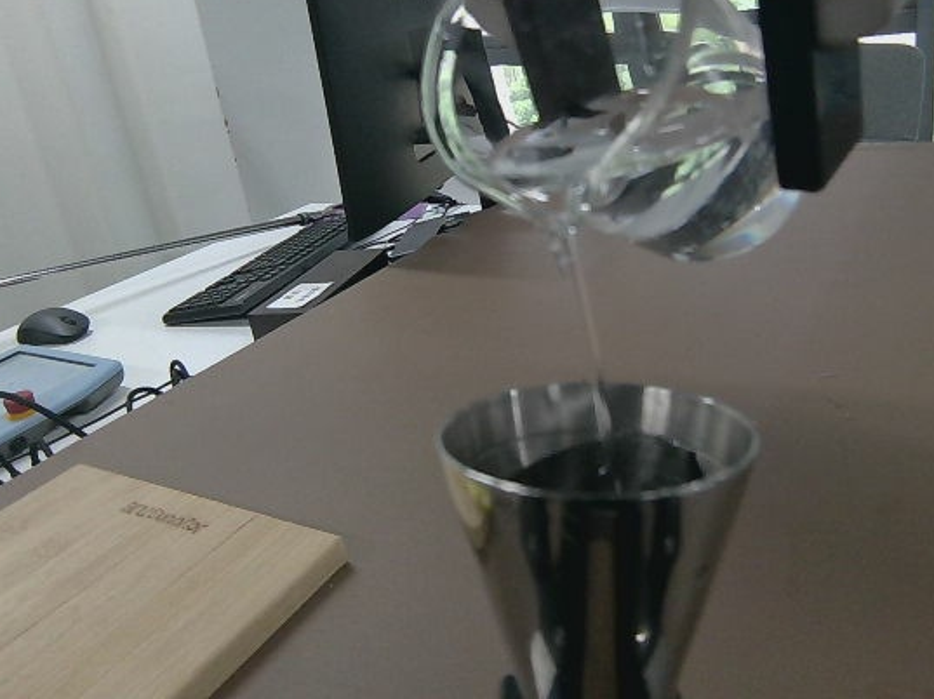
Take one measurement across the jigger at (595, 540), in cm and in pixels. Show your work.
True size ≈ 3.5 cm
Endpoints: (470, 540), (724, 540)
Size in the image = 724 - 470 = 254 px
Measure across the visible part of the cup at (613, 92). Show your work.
True size ≈ 4.9 cm
Endpoints: (478, 189), (733, 8)
Size in the image = √((733 - 478)² + (189 - 8)²) = 313 px
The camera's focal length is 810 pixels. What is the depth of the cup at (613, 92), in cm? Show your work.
Distance from the camera = focal length · true size / size in the image = 810 · 4.9 / 313 = 12.7 cm
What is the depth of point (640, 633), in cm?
11.2
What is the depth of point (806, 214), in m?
0.905
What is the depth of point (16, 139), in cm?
245.1
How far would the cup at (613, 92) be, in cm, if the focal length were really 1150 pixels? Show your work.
Distance from the camera = focal length · true size / size in the image = 1150 · 4.9 / 313 = 18.0 cm
